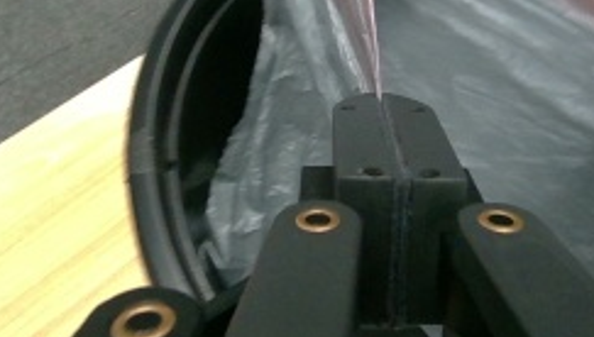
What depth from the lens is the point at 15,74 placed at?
4.343ft

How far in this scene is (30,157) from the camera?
47.4 cm

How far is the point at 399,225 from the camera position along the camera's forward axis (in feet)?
0.285

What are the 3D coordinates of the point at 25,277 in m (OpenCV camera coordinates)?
(-0.204, 0.082, 0.423)

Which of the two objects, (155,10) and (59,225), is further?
(155,10)

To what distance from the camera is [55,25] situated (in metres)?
1.397

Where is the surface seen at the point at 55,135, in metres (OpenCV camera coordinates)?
(-0.210, -0.029, 0.485)

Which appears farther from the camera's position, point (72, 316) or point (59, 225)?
point (59, 225)

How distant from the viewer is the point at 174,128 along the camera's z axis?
6.92 inches

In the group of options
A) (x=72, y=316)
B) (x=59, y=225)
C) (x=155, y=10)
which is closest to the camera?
(x=72, y=316)

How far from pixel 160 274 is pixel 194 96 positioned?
7.7 centimetres

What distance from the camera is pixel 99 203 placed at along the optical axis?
451 mm

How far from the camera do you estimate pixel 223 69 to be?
0.210 m

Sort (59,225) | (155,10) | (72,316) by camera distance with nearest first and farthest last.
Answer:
(72,316)
(59,225)
(155,10)

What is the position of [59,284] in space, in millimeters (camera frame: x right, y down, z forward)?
(-177, 87, 419)

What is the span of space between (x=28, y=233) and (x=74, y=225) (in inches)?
1.39

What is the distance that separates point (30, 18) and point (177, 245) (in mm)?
1478

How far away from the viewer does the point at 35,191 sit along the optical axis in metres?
0.458

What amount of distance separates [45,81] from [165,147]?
1.286 metres

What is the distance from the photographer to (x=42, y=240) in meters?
0.437
